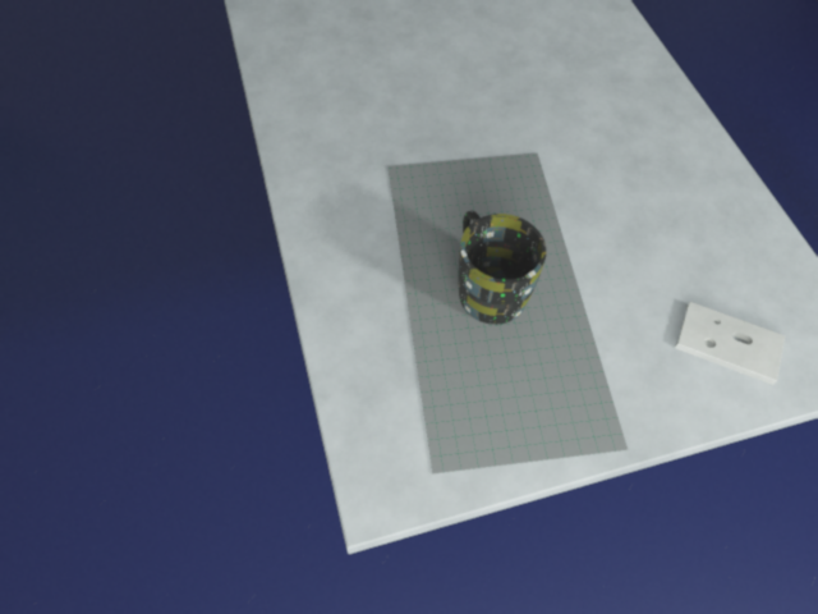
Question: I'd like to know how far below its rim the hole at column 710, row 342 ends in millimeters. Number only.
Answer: 5

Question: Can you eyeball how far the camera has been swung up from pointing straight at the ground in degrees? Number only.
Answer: 31

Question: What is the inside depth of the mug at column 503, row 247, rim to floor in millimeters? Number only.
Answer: 95

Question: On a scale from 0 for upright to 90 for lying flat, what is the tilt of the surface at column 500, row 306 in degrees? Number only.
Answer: 3

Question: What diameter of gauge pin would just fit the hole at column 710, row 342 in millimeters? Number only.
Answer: 14

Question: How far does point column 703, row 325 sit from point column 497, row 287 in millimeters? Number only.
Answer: 273

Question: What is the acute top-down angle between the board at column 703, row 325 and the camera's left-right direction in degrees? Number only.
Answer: 24

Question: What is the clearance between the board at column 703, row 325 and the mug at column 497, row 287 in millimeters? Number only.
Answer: 182

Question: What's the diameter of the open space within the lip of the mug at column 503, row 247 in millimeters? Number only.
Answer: 87

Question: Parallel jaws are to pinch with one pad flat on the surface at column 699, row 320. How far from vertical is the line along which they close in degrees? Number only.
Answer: 0

